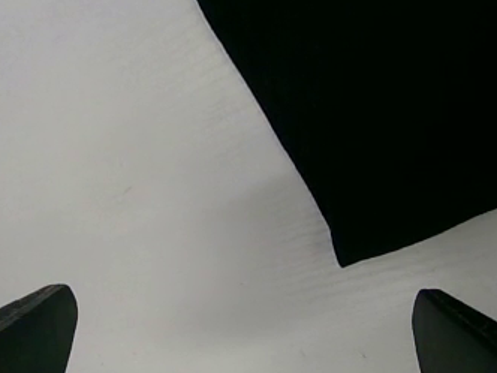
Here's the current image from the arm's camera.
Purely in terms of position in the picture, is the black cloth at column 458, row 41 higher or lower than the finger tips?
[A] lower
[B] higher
B
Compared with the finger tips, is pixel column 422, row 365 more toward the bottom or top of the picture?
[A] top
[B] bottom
B
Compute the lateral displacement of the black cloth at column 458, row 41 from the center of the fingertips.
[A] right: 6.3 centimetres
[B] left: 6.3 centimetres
A
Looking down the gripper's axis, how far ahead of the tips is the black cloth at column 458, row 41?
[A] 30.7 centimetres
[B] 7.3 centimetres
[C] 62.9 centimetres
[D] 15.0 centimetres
B
